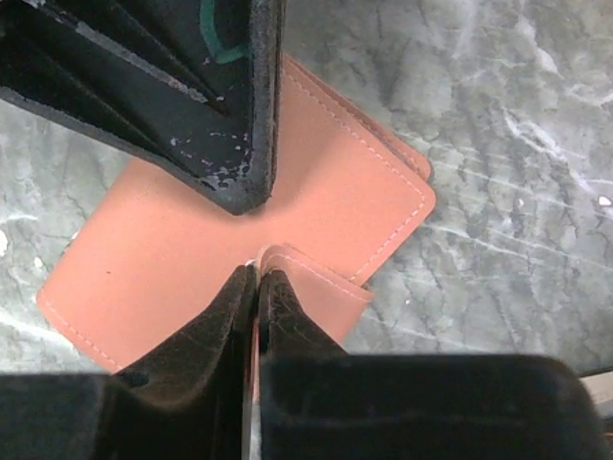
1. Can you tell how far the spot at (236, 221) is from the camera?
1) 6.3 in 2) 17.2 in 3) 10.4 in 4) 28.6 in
1
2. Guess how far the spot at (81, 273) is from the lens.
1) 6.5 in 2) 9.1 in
1
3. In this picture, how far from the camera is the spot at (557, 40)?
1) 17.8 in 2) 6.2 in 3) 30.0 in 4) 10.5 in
2
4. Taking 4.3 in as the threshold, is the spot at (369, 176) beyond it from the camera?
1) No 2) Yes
2
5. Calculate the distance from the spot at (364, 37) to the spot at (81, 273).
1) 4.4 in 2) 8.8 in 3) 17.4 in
1
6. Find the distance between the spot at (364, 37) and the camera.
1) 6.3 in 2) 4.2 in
1
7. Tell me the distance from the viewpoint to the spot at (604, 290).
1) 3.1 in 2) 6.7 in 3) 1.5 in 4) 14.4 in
2
